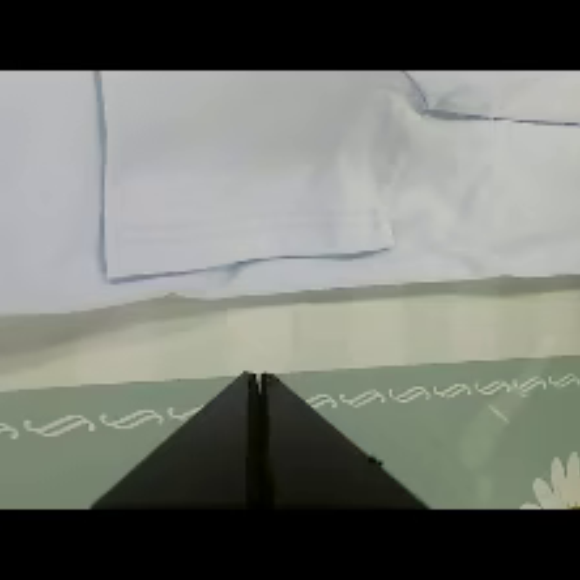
how far away is the spot at (x=544, y=184) from the camera in this shot
Report lengths in m. A rough figure will do.
Depth: 0.45m.
For the spot at (x=61, y=351) and the spot at (x=563, y=288), whose distance to the camera is larger?
The spot at (x=563, y=288) is the farther one.
How far from the camera would you say the spot at (x=549, y=121) is? Report lengths in m. A rough figure will do.
0.45m.
Let me know the depth of the spot at (x=479, y=437). Report lengths in m. A rough figure will do.
Depth: 0.42m.
From this vantage point, how far off is the spot at (x=557, y=442)? Report lengths in m. A rough figure will do.
The spot at (x=557, y=442) sits about 0.45m away.
